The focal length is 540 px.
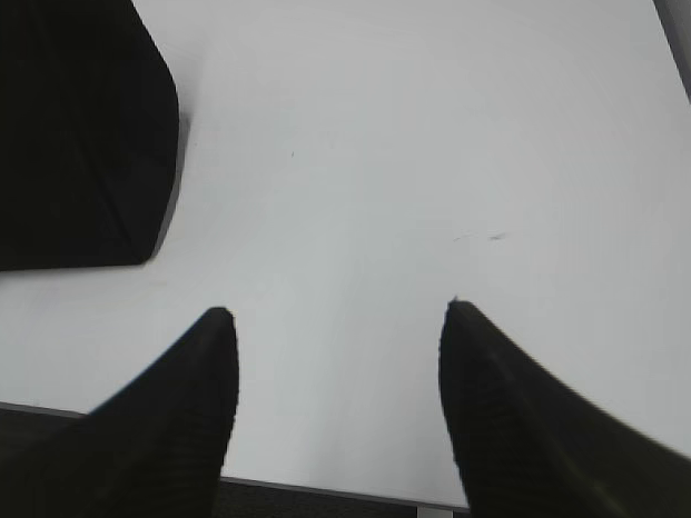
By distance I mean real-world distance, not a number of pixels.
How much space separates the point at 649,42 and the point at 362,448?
0.42m

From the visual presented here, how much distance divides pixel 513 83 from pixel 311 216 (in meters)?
0.21

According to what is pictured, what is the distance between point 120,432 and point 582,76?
1.551 feet

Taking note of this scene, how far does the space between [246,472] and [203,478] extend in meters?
0.22

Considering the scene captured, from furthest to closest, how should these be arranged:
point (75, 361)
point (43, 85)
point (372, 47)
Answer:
1. point (372, 47)
2. point (75, 361)
3. point (43, 85)

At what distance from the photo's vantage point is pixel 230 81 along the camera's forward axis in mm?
446

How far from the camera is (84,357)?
33.2 cm

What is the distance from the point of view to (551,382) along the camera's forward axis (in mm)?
88

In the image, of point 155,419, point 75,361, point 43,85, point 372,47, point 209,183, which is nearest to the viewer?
point 155,419

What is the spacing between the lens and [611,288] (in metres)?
0.35

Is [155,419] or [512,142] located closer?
[155,419]

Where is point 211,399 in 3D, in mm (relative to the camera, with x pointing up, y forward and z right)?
(-25, 99, -24)

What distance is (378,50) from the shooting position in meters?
0.47

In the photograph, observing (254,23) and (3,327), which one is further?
(254,23)

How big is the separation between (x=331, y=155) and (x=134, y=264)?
159mm

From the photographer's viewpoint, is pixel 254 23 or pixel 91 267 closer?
pixel 91 267

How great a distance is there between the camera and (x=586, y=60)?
1.509ft

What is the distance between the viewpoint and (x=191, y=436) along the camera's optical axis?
0.09 metres

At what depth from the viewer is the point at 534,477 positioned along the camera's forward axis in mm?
73

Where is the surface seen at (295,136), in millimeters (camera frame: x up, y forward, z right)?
(95, 417, -39)

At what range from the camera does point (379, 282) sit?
356 millimetres

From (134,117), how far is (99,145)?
0.159 ft

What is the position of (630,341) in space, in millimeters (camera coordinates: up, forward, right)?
(-50, 337, 173)
